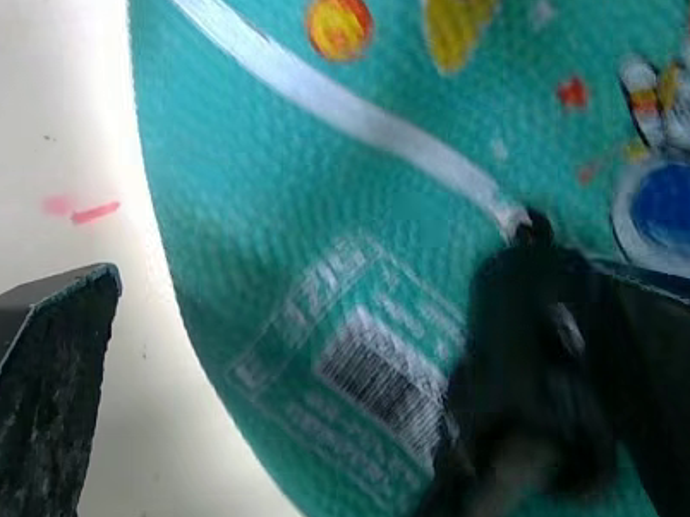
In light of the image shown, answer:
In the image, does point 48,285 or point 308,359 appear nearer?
point 48,285

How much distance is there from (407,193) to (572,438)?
4.0cm

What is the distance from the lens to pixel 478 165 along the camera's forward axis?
10.2 centimetres

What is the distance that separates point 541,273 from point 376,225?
2.4 cm

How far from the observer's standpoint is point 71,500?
0.079 metres

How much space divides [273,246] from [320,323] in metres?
0.014

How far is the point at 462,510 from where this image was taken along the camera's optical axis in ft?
0.282

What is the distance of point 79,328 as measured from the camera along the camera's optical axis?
8.0 centimetres

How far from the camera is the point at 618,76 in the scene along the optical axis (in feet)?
0.324

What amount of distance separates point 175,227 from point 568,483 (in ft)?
0.218

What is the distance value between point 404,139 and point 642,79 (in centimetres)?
3.5

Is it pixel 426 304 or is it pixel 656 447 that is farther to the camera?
pixel 426 304

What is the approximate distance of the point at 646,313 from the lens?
3.20 inches

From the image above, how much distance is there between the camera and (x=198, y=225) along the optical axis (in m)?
0.103

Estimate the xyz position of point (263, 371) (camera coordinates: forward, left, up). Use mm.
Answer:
(105, 13, -18)

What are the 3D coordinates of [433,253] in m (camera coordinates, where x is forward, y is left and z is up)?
(0.102, -0.013, 0.001)

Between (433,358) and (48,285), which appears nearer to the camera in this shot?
(48,285)

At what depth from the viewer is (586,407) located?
8.8cm

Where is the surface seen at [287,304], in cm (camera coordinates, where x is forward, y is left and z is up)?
(10.2, 0.9, -0.7)

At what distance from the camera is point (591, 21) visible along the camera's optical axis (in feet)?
0.321

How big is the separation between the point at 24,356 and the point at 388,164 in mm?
57
